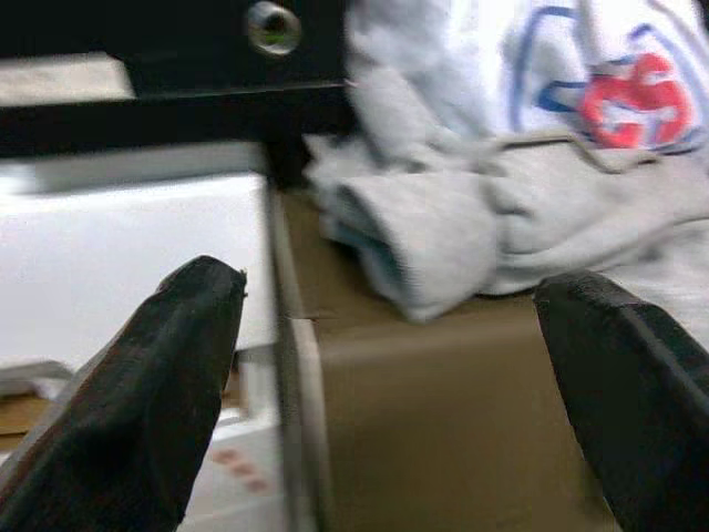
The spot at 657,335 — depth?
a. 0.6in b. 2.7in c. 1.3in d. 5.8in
b
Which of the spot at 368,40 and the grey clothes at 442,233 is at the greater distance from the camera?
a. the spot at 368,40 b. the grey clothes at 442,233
a
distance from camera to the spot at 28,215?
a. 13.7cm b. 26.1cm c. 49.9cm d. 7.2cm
b
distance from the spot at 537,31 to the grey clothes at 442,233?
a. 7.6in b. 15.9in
a
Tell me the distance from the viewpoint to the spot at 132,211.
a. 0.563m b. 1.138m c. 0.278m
c
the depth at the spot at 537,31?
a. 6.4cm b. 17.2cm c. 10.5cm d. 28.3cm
d
